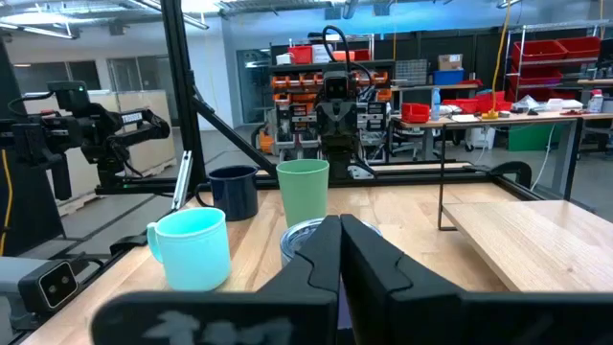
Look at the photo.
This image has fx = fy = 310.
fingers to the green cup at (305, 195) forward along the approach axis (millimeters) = 337
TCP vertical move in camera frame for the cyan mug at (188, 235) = down
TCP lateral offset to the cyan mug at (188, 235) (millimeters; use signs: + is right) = -148
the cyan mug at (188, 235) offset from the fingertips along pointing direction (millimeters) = 211
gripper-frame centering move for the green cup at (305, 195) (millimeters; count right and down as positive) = (-15, 142)
